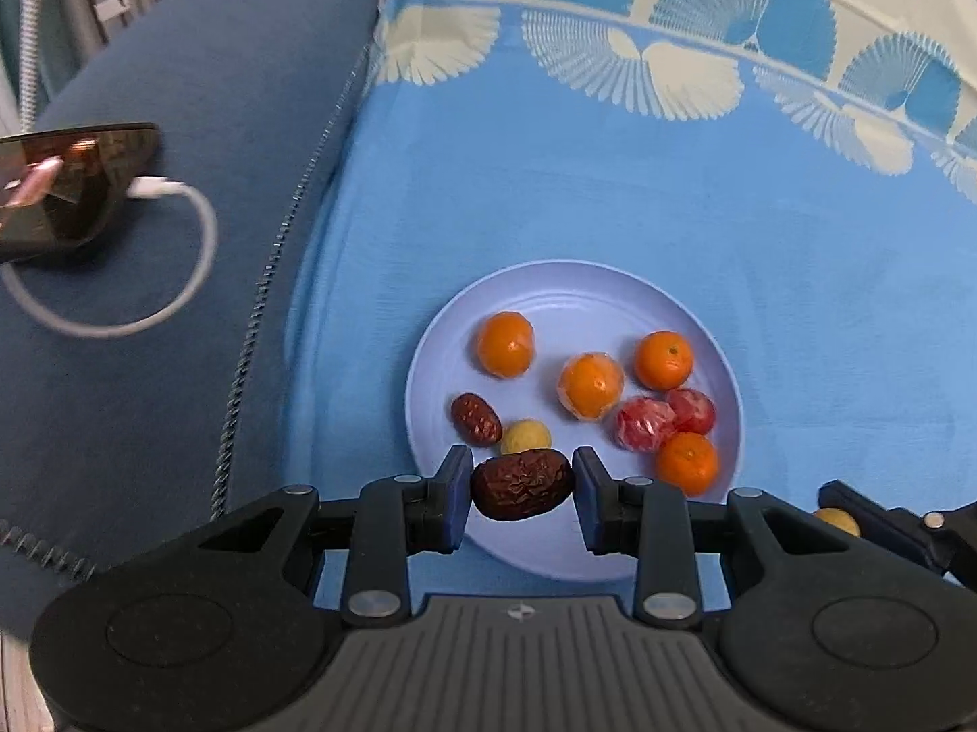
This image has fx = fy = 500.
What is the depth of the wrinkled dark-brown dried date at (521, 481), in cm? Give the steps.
Real size ≈ 1.8 cm
Edge pixels: (515, 454), (529, 517)
Apparent size = √((529 − 515)² + (517 − 454)²) = 65 px
Distance = focal length × real size / apparent size = 500 × 1.8 / 65 = 13.8 cm
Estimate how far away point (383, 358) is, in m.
0.30
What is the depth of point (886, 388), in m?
0.34
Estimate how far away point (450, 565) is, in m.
0.24
